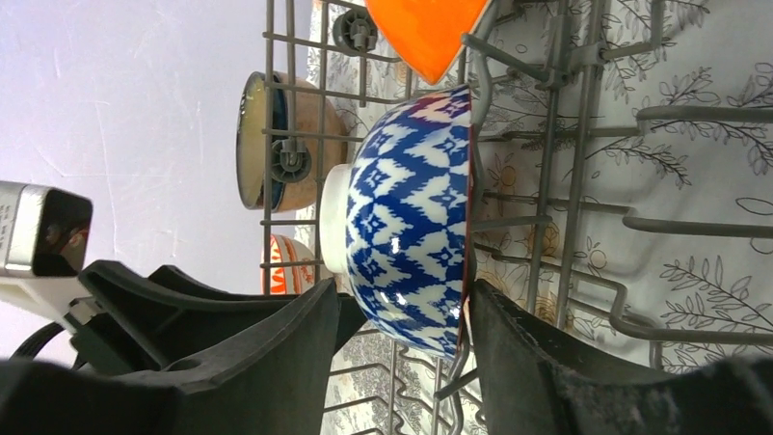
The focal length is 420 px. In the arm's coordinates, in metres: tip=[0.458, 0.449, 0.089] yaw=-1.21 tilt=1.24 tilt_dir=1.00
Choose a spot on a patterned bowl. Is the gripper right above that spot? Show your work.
Patterned bowl: at (393, 216)
Where the gripper would land: (551, 275)
Gap right in the picture: about 0.013 m, ignoring height (the point only appears left of the landing spot because of the viewpoint)
Gap up in the picture: about 0.025 m
Picture right, in the arm's axes = (cos(yaw), sin(yaw)) = (cos(-1.21), sin(-1.21)) = (0.353, -0.936)
Picture up, in the arm's axes = (-sin(yaw), cos(yaw)) = (0.936, 0.353)
Move = gap right * picture right + gap up * picture up = 0.013 * (0.353, -0.936) + 0.025 * (0.936, 0.353) = (0.028, -0.003) m
Target = tip + move = (0.458, 0.449) + (0.028, -0.003) = (0.486, 0.446) m
Length of the move = sqrt(0.028^2 + (-0.003)^2) = 0.028 m
Lined up (within 0.02 m)? 0.028 >= 0.02, so no
